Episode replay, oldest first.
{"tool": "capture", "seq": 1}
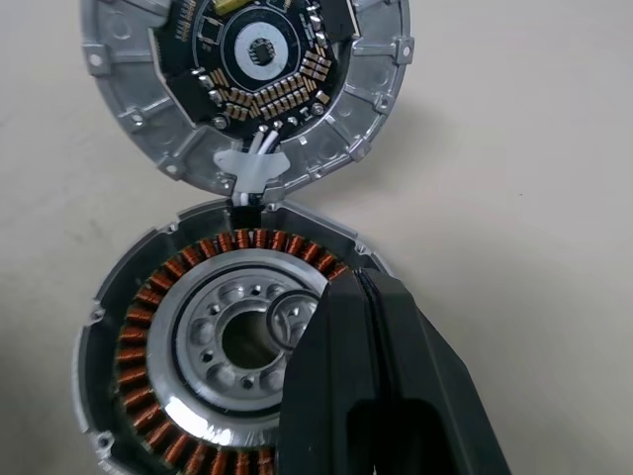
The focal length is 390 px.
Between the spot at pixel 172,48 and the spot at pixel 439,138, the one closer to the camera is the spot at pixel 172,48.
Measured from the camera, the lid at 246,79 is 4.7 inches away.
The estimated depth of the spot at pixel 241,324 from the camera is 4.8 inches.
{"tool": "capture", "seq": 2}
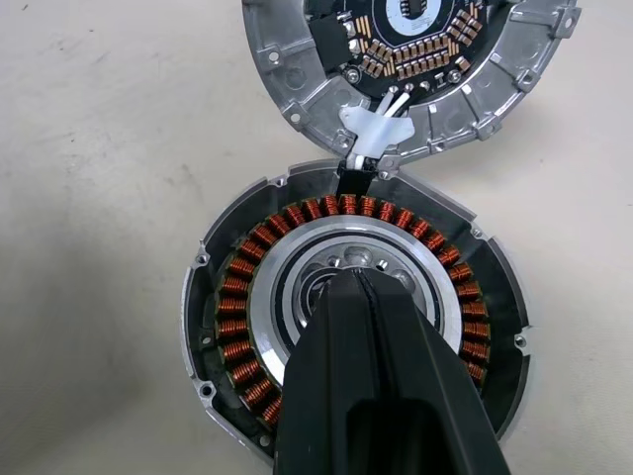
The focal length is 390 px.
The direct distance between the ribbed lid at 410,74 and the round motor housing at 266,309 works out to 3.2 inches.
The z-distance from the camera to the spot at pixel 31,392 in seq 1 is 4.9 inches.
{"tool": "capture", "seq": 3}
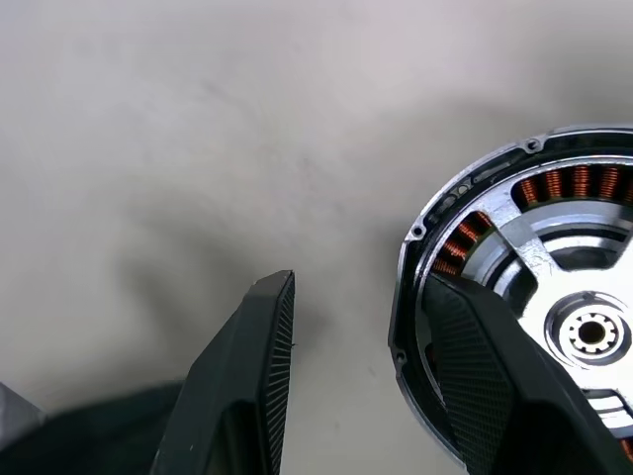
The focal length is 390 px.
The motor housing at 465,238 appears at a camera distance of 3.7 inches.
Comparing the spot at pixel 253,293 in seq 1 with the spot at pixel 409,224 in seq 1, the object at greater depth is the spot at pixel 409,224 in seq 1.
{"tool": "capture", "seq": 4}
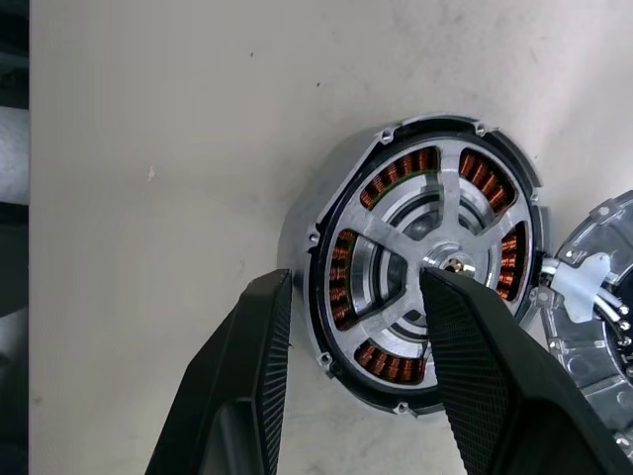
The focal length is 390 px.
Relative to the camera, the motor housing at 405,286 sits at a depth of 4.1 inches.
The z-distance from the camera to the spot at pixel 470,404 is 2.8 inches.
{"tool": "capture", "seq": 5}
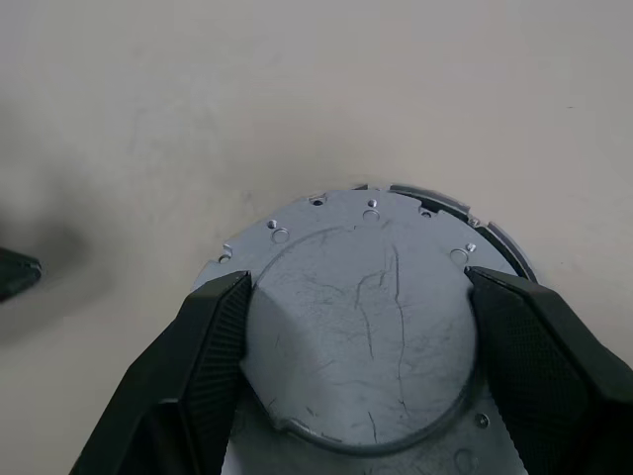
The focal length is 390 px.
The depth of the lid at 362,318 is 3.5 inches.
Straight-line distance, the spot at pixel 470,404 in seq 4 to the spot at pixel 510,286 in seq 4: 2.3 inches.
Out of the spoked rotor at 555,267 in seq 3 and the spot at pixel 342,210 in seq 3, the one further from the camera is the spot at pixel 342,210 in seq 3.
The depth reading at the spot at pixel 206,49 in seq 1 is 4.4 inches.
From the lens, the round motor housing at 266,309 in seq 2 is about 4.1 inches away.
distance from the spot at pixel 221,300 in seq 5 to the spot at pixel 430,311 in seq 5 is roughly 1.9 inches
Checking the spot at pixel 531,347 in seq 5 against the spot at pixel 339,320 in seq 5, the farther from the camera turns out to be the spot at pixel 339,320 in seq 5.
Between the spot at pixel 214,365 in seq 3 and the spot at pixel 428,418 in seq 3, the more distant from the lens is the spot at pixel 428,418 in seq 3.
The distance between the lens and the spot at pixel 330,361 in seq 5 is 3.3 inches.
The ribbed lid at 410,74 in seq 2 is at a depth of 4.6 inches.
